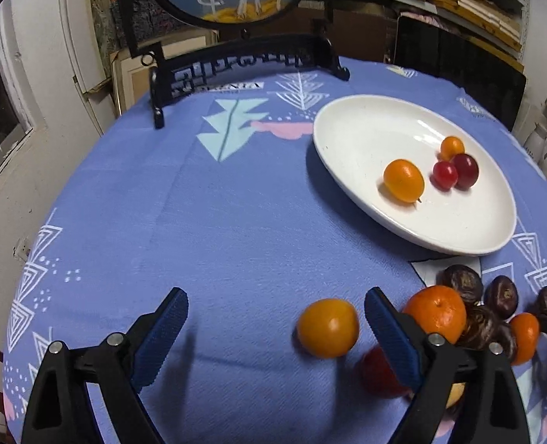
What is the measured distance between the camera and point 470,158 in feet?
0.61

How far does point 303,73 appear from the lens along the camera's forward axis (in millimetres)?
435

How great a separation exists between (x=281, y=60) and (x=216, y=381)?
1.688ft

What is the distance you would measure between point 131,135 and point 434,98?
59.1 cm

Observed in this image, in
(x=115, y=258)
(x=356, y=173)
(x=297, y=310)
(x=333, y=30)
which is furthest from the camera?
(x=333, y=30)

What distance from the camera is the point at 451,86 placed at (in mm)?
454

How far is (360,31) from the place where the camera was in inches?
31.51

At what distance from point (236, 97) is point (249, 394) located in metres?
0.39

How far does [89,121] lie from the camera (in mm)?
922

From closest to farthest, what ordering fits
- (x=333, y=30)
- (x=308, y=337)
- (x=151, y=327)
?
(x=151, y=327)
(x=308, y=337)
(x=333, y=30)

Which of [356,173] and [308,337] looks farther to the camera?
[356,173]

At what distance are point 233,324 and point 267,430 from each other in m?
0.08

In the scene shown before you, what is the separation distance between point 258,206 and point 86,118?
1.33 m

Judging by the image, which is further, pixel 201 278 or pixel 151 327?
pixel 201 278

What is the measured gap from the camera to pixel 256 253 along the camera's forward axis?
0.18 metres

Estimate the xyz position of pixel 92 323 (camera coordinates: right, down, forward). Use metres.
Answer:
(-0.148, 0.082, 0.138)

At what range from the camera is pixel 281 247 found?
18.2 cm

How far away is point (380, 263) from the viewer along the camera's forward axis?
0.553ft

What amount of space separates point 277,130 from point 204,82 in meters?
0.21

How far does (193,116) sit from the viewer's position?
1.060 feet

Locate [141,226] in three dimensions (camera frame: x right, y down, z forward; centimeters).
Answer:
(-12.4, 0.4, 19.9)

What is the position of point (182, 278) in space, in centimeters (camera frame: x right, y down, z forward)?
(-6.9, 4.2, 16.7)
